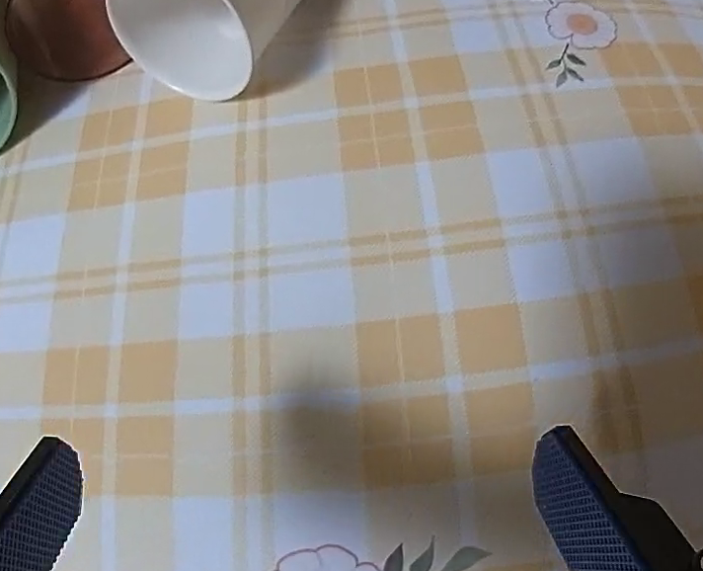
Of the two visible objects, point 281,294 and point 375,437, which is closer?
point 375,437

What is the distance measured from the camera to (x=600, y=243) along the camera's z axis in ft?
0.607

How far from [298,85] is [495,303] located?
114 mm

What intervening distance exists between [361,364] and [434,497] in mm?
45

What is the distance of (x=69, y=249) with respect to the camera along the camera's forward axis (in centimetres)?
20.8

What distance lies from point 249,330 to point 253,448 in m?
0.037

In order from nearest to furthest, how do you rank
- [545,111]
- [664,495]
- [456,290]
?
[664,495], [456,290], [545,111]

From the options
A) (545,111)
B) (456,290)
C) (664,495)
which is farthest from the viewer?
(545,111)

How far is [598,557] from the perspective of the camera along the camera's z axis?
0.274 ft

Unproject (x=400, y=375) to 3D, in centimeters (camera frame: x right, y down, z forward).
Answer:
(1.4, 2.6, 17.7)

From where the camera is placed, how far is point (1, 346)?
19.4cm

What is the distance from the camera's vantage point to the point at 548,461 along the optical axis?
10.6cm

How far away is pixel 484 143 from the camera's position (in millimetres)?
206

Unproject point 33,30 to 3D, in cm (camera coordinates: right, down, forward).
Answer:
(-12.8, -10.5, 20.9)

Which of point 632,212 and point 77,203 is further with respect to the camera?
point 77,203

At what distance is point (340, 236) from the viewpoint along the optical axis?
0.649 ft

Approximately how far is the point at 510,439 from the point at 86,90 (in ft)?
0.724

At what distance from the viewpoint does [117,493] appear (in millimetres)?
169

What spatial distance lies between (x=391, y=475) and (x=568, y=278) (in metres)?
0.080

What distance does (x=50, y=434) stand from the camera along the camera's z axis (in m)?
0.179

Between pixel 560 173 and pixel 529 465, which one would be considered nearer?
pixel 529 465

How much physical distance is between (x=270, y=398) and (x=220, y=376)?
1.7cm

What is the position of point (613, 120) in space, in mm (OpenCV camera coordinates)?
(97, -60, 205)
